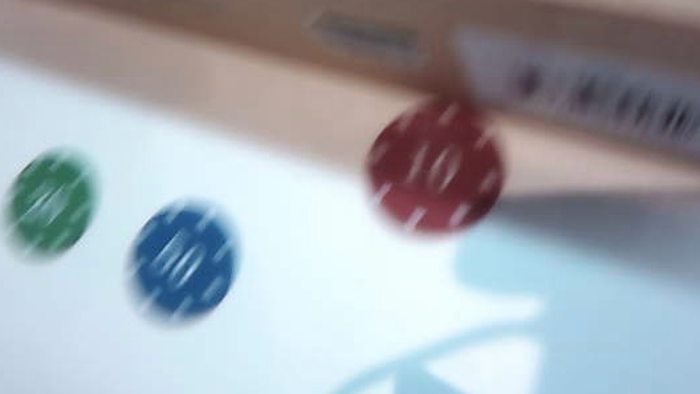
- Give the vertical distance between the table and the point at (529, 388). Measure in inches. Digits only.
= 0.0
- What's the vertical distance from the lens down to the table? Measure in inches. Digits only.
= 6.4
